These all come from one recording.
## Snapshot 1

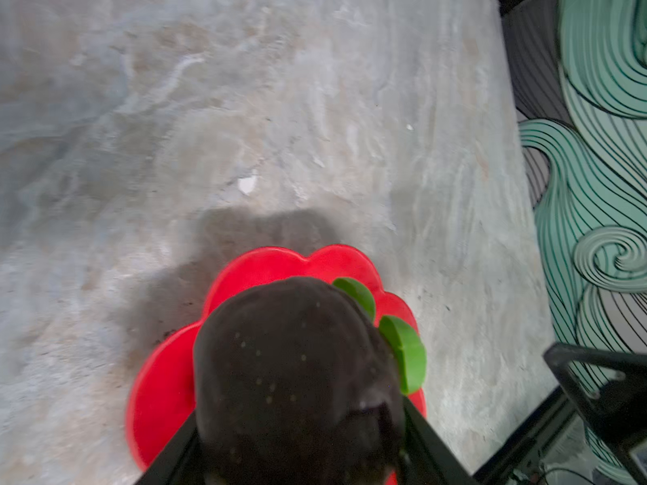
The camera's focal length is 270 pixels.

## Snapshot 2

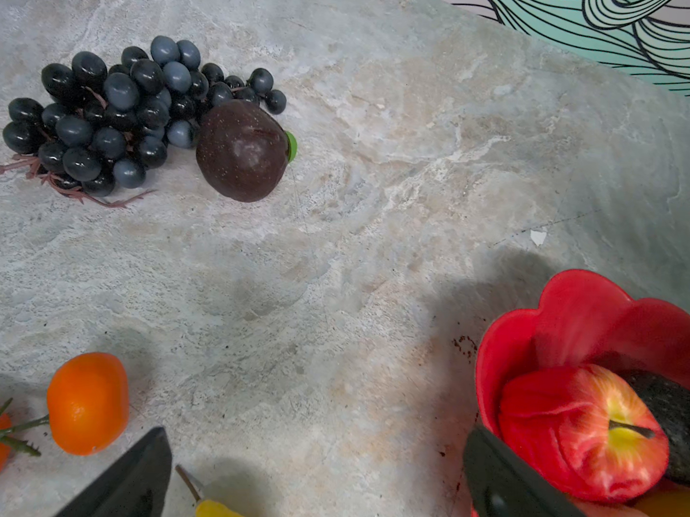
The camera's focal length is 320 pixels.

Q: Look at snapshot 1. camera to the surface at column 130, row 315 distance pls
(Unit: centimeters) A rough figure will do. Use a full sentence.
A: The surface at column 130, row 315 has a depth from the camera of 19 cm.
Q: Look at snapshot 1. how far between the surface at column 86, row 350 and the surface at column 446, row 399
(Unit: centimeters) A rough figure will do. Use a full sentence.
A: A straight line from the surface at column 86, row 350 to the surface at column 446, row 399 would be 40 cm long.
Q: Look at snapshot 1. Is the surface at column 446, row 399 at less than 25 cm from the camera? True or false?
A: False
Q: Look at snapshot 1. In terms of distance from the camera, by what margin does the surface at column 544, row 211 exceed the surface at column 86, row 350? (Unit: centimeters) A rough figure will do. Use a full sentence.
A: Measured from the camera, the surface at column 544, row 211 sits behind the surface at column 86, row 350 by 44 cm.
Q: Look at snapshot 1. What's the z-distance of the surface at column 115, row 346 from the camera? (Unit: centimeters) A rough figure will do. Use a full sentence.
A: The depth at the surface at column 115, row 346 is 18 cm.
